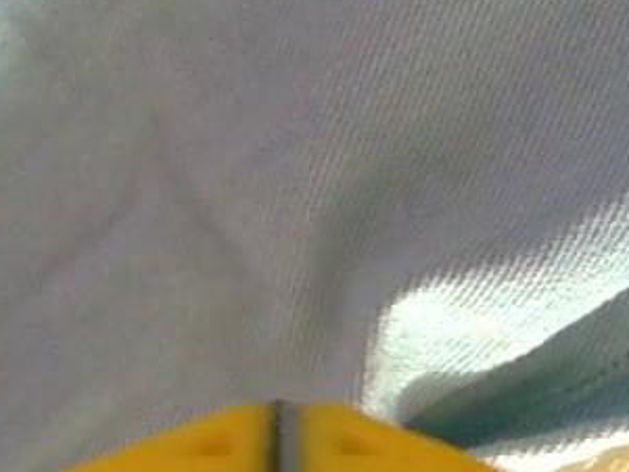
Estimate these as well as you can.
The camera depth at the trousers near [237, 13] is 15.8 cm.
Point [613, 447] is at a depth of 15.6 cm.
The distance from the camera to point [320, 305] is 16.2 cm.
